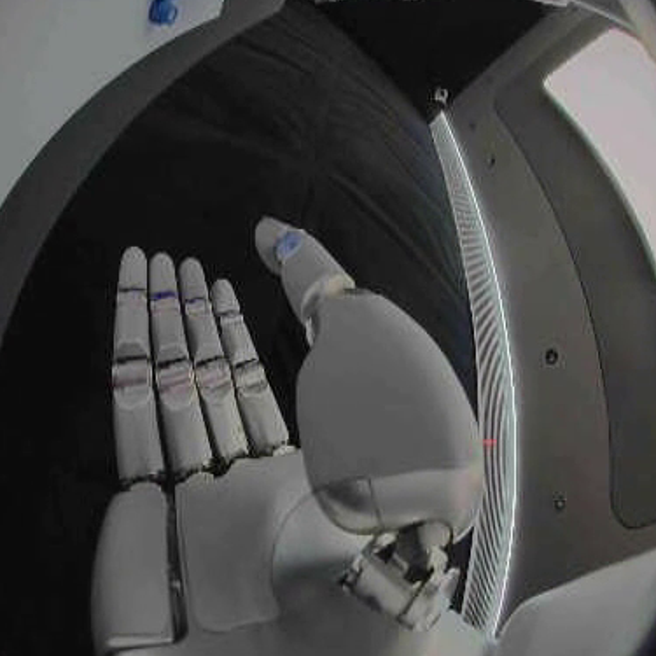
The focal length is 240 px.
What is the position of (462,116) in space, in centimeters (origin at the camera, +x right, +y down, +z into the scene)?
(165.1, -192.4, 211.8)

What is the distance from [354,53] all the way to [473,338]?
2.482 meters

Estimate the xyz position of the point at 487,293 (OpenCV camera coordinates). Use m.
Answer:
(1.220, -0.198, 1.594)

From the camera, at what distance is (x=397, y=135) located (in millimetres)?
1737

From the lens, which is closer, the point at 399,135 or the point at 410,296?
the point at 410,296

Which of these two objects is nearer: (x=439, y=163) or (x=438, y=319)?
(x=438, y=319)

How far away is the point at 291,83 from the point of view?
1061 mm

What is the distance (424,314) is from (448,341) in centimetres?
26.7

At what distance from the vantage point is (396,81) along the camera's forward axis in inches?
92.33

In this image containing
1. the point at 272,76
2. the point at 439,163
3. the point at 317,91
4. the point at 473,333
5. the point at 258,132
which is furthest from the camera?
the point at 439,163

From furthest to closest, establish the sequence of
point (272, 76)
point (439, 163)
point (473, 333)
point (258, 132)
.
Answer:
point (439, 163) > point (473, 333) > point (272, 76) > point (258, 132)

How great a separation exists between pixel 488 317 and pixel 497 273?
0.283m

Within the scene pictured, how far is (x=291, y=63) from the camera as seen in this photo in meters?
1.117

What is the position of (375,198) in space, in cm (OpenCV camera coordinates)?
(27.0, -56.2, 121.5)

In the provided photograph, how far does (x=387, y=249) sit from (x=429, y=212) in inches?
31.09

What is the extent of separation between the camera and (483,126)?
1.826m

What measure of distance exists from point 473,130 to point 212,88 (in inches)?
100.77

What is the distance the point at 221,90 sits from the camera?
762 mm

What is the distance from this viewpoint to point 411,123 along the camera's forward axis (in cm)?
213.3

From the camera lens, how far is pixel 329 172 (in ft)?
3.395

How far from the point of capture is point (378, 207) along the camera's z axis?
1210 millimetres

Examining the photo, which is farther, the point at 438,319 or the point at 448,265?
the point at 448,265

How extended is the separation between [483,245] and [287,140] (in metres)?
1.664
